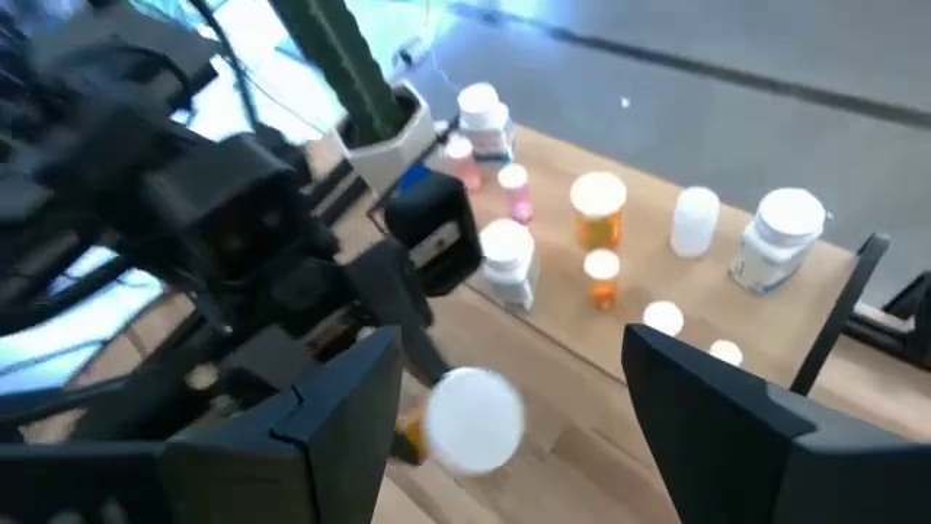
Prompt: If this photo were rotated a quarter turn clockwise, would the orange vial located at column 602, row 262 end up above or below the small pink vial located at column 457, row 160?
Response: below

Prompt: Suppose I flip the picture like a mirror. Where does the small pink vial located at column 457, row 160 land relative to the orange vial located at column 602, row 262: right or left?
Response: right

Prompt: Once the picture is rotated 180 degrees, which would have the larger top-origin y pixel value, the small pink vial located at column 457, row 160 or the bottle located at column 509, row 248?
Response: the small pink vial

